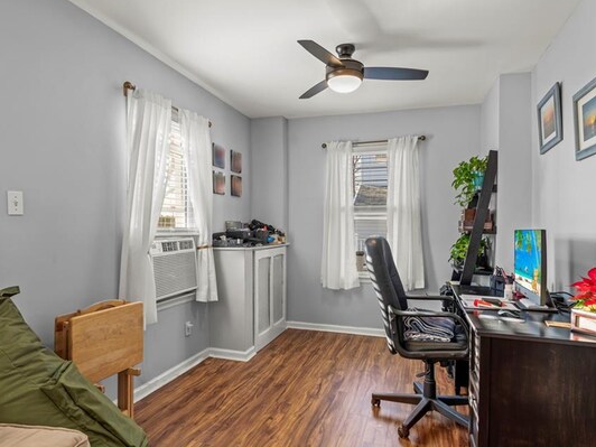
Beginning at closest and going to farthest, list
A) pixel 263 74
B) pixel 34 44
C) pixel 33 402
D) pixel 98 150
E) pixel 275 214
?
1. pixel 33 402
2. pixel 34 44
3. pixel 98 150
4. pixel 263 74
5. pixel 275 214

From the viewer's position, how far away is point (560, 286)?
2484 millimetres

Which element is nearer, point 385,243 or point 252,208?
point 385,243

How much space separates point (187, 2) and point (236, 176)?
214cm

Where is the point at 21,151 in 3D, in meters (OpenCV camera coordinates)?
(-1.38, -0.36, 1.86)

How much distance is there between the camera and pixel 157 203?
270 centimetres

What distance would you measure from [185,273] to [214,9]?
6.38ft

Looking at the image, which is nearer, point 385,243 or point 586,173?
point 586,173

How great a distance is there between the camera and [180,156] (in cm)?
313

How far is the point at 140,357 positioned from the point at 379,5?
96.9 inches

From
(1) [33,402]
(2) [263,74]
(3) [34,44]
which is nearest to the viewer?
(1) [33,402]

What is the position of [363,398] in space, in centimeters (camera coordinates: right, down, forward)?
(46, 124, 270)

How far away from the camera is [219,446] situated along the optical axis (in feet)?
6.83

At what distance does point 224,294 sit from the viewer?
11.6 feet

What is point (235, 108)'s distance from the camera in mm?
4127

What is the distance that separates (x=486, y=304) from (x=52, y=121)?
2.62 metres

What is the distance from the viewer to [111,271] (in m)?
2.42

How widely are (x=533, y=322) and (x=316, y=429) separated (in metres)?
1.34

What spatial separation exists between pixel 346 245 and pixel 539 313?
2.32 m

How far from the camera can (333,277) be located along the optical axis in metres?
4.30

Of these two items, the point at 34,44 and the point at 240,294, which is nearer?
the point at 34,44

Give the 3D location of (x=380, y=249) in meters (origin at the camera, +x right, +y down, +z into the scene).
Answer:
(0.49, 0.16, 2.32)

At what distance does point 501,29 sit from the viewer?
2.53 metres
